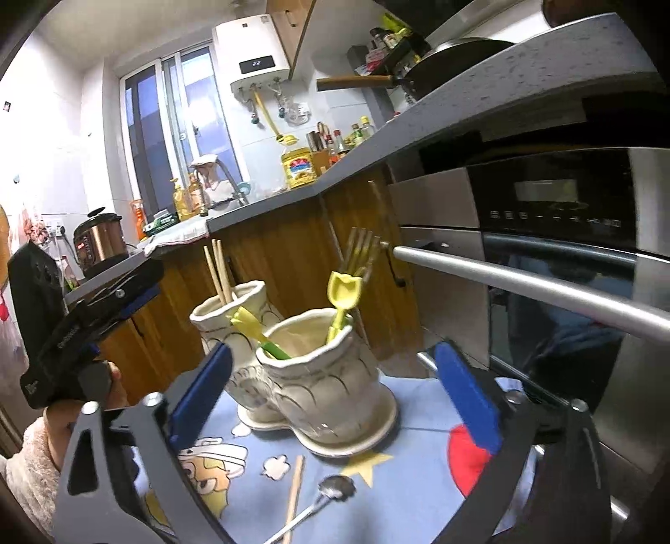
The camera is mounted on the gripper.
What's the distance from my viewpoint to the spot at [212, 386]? Looks like 8.6 cm.
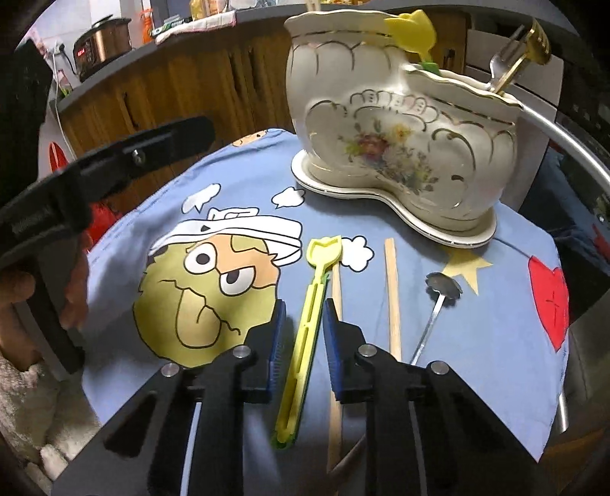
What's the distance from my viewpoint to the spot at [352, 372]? Looks like 7.0 cm.
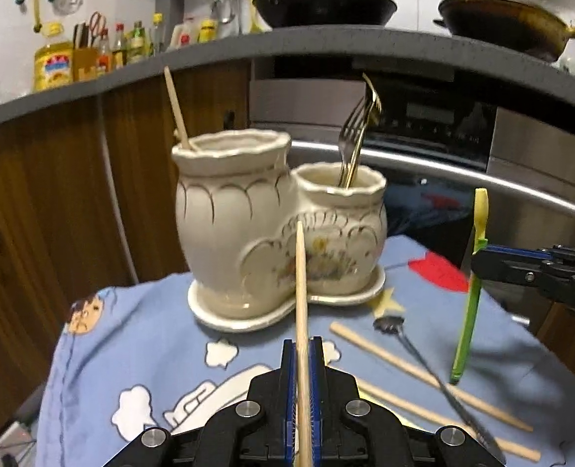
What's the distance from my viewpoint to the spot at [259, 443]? Looks like 6.5 cm.
